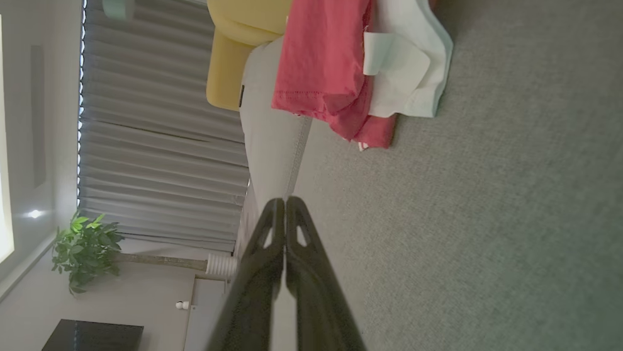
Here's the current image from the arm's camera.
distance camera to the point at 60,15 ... 296.4 centimetres
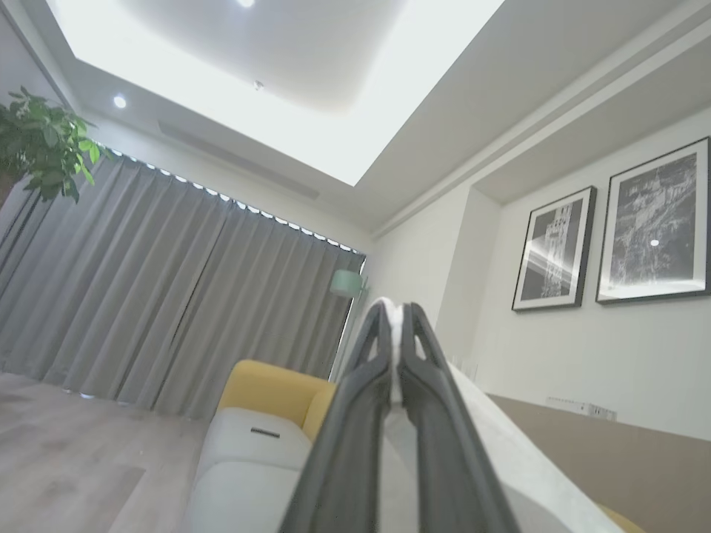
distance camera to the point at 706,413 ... 91.5 centimetres
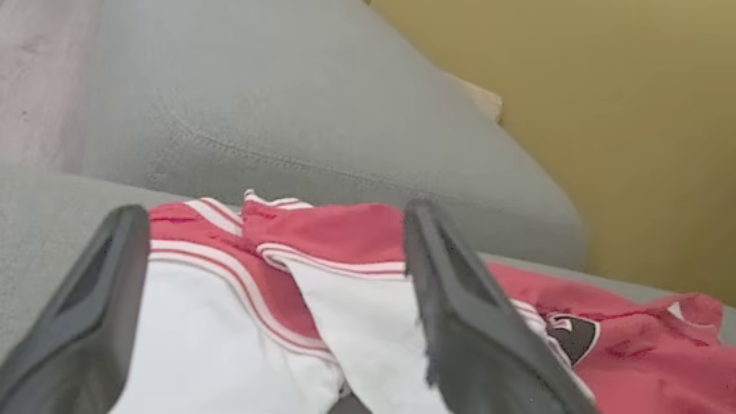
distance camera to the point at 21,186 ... 34.3 centimetres
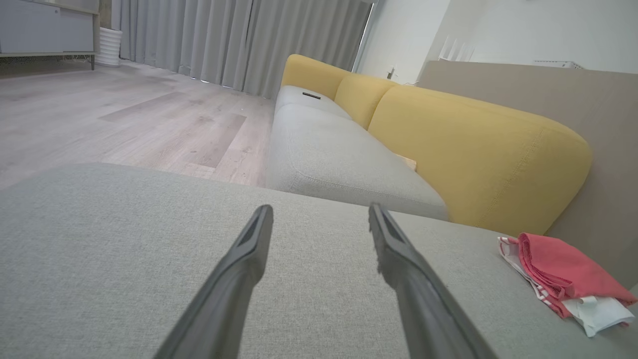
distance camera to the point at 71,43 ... 183.3 centimetres
